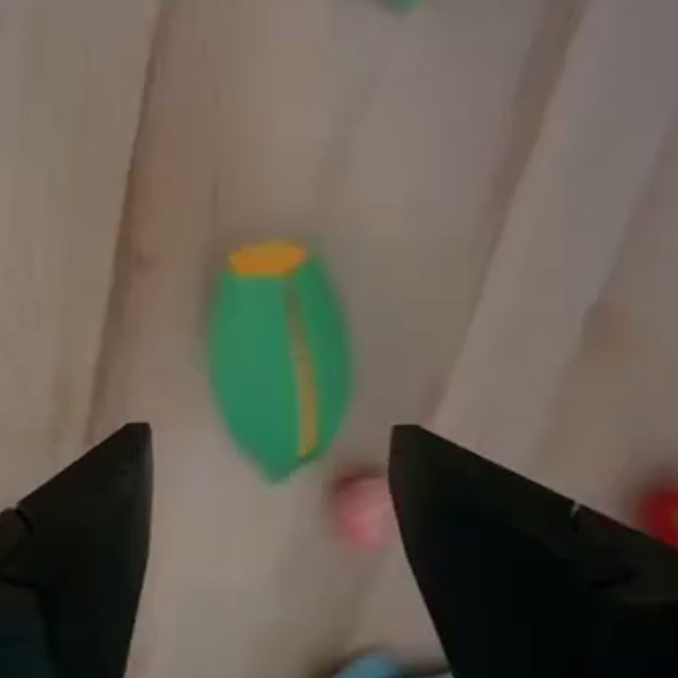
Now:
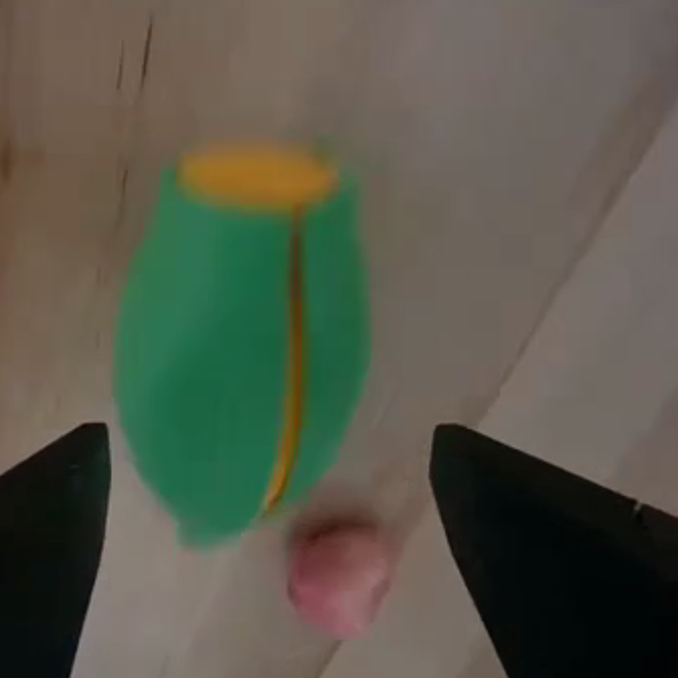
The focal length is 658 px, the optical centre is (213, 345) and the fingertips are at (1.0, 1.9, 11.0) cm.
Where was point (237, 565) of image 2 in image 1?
[299, 498]
